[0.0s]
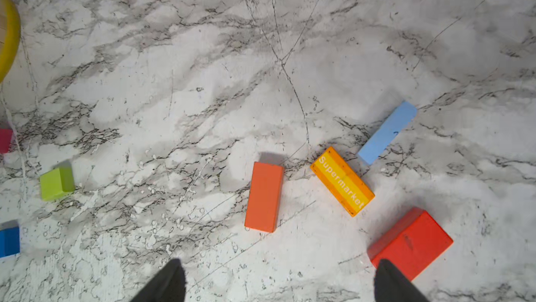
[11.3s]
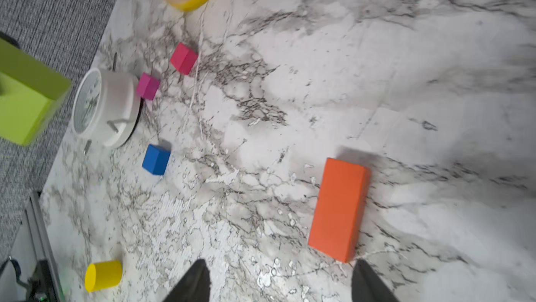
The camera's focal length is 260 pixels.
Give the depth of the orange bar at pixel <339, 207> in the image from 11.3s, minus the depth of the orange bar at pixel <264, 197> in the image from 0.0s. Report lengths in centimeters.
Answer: -7.6 cm
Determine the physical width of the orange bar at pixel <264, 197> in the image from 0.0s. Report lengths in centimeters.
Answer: 3.0 cm
